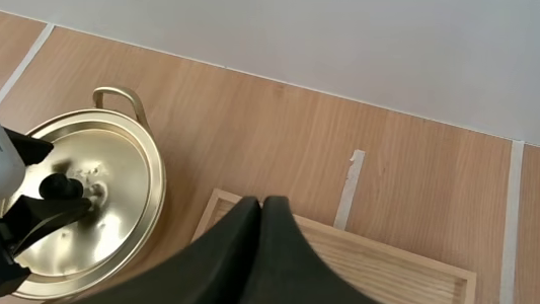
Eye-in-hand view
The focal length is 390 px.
To set a sponge in the opposite half of the image from the dark round knob, should the robot put it in the left or right half? right
Which image direction, right or left, takes a centred tool away from the dark round knob? right
